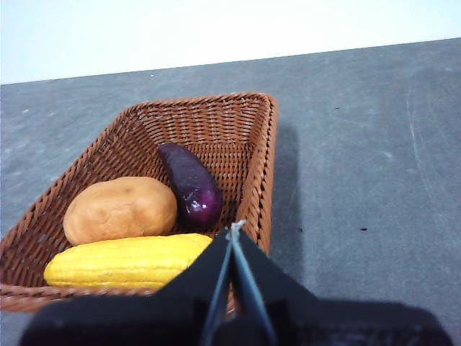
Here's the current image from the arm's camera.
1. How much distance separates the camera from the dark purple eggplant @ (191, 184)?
Somewhere near 27.9 centimeters.
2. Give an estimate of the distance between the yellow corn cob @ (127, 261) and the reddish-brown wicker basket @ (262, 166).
Straight line: 12.6 centimeters.
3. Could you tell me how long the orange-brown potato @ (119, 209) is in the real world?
It comes to about 8.8 centimeters.
